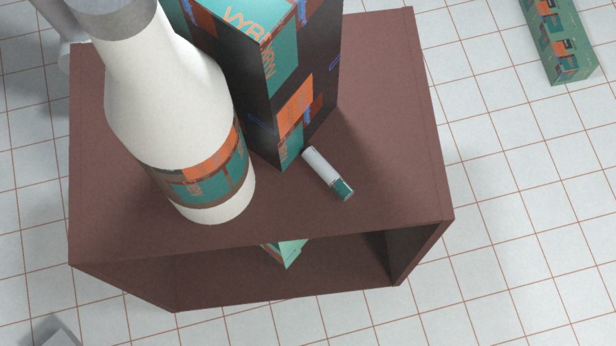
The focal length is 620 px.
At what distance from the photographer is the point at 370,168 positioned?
0.43m

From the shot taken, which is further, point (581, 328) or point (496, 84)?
point (496, 84)

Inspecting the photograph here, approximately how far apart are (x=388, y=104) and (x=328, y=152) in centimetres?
5.7

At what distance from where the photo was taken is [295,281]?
0.70m

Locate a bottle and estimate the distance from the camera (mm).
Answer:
[170, 108], 270 mm

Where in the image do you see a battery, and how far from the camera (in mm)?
(327,173), 420 mm

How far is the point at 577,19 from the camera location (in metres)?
0.77

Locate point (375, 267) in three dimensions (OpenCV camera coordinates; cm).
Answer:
(7.7, 10.8, 70.9)

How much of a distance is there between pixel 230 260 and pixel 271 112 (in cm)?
40.9

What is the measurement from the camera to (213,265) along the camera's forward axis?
28.08 inches

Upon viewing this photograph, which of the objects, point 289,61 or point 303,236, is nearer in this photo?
point 289,61

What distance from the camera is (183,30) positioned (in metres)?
0.32

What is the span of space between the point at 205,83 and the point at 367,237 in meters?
0.47

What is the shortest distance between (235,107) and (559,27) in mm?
552

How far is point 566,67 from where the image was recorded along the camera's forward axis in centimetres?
75.1

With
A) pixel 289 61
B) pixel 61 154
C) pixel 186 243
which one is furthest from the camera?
pixel 61 154

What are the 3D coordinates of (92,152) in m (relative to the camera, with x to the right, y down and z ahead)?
(-0.153, -0.014, 0.439)

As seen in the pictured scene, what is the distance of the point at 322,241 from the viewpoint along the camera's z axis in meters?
0.72

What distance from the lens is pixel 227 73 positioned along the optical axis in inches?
12.93
